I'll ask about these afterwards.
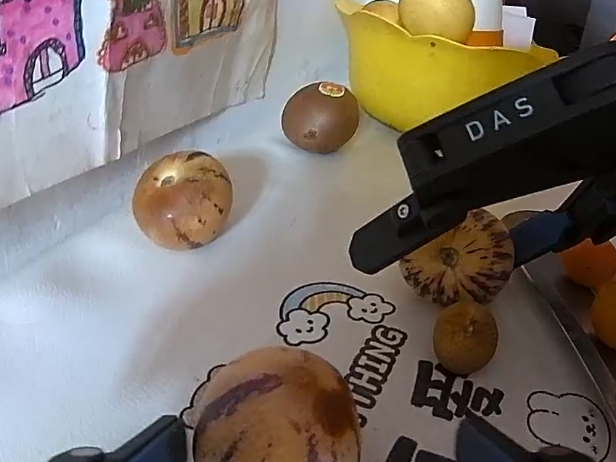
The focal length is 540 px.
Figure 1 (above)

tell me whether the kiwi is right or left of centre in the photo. right
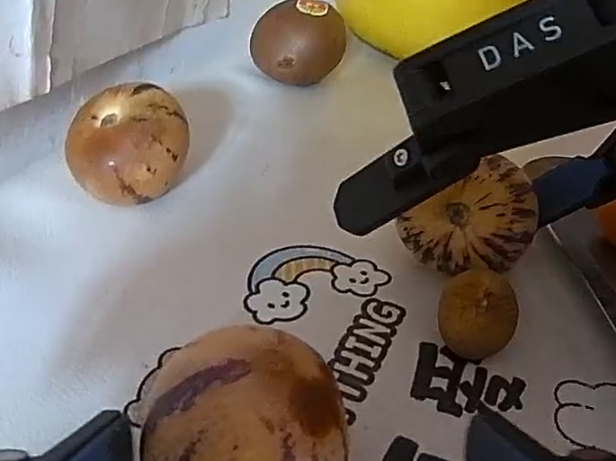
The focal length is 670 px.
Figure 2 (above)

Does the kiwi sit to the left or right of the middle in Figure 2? right
